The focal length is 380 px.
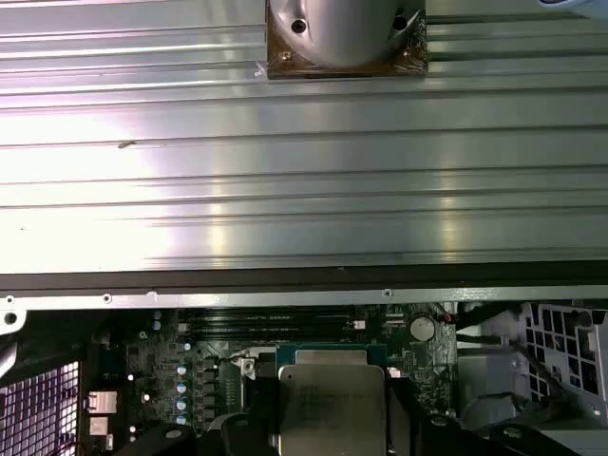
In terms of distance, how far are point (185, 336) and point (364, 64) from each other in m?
0.302

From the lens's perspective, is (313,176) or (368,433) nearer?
(368,433)

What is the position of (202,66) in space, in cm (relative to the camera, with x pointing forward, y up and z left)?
(38.7, 17.3, 10.5)

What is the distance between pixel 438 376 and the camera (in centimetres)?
31.8

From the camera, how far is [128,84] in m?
0.386

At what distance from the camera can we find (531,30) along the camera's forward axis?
38.0 centimetres

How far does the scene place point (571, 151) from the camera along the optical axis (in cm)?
36.3

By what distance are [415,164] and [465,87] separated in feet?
0.311

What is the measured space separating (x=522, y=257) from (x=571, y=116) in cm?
15.1

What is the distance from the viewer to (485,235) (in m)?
0.357

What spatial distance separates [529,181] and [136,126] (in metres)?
0.395

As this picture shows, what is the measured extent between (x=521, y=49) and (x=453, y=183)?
0.520 ft

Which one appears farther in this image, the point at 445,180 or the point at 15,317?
the point at 445,180

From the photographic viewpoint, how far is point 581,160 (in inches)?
14.25

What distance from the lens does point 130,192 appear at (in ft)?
1.225

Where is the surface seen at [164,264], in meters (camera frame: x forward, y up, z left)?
(0.364, -0.031, 0.135)

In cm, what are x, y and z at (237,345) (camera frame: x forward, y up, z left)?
(32.5, -9.7, 5.8)

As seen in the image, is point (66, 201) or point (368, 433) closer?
point (368, 433)

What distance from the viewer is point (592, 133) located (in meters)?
0.365

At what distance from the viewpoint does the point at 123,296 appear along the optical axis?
18.4cm

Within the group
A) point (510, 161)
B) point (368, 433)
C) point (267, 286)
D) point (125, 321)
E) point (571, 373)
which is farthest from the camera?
point (510, 161)

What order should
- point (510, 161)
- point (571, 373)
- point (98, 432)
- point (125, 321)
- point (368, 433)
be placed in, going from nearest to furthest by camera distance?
point (368, 433) < point (571, 373) < point (98, 432) < point (125, 321) < point (510, 161)

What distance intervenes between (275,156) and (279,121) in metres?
0.037
